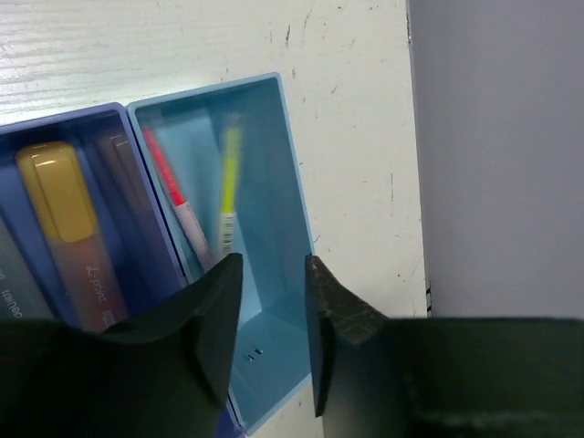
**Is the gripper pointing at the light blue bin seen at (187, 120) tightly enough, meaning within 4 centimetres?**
nope

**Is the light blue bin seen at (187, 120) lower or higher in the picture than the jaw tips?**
higher

